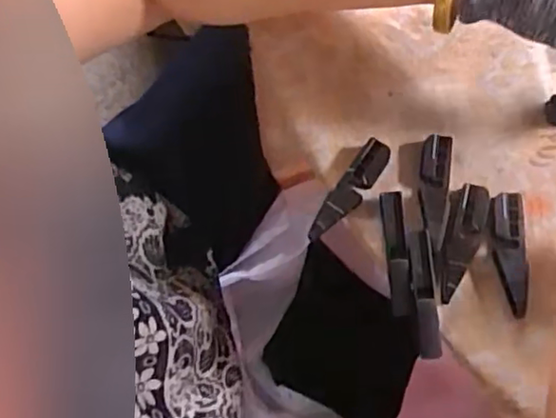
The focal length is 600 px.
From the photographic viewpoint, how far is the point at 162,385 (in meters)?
0.377

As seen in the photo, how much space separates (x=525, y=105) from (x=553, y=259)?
0.091m

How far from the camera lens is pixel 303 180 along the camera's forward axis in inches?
20.59

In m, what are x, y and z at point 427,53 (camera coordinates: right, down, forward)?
(0.089, -0.093, 0.350)

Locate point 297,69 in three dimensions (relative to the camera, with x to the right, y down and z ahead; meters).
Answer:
(0.012, -0.084, 0.358)

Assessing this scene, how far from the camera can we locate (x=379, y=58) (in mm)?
353

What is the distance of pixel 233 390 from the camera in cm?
41.9

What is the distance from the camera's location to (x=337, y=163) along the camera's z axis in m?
0.345

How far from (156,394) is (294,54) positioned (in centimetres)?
21.9

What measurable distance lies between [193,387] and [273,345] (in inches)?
18.25

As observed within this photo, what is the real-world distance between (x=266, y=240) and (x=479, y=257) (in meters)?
0.226

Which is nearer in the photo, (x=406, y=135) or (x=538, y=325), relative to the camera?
(x=538, y=325)

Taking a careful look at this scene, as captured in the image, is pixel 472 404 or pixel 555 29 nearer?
pixel 555 29

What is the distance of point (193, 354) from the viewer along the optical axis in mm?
392

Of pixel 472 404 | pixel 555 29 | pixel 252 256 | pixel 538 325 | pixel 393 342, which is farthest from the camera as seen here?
pixel 393 342

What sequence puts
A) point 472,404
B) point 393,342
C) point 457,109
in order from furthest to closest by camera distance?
1. point 393,342
2. point 472,404
3. point 457,109

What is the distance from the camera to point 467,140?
0.338 meters

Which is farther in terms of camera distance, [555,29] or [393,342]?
[393,342]

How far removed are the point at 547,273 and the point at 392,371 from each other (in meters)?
0.543

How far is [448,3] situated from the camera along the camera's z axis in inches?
10.83

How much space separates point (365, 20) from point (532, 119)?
0.116 m

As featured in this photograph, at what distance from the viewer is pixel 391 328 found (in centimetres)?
80.6

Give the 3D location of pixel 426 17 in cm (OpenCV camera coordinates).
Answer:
(8.9, -11.5, 35.1)
